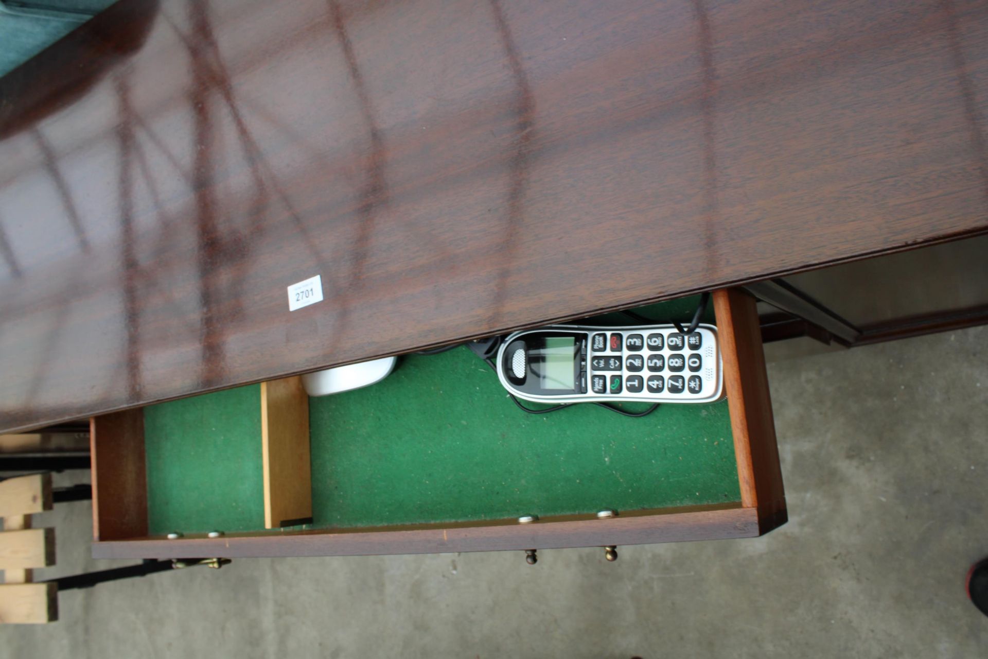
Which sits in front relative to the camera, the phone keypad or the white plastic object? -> the phone keypad
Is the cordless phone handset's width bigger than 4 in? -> no
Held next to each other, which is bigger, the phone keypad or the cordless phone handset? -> the cordless phone handset
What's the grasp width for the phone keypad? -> 1.8 in
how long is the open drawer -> 20.9 in
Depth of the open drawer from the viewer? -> 31.6 in
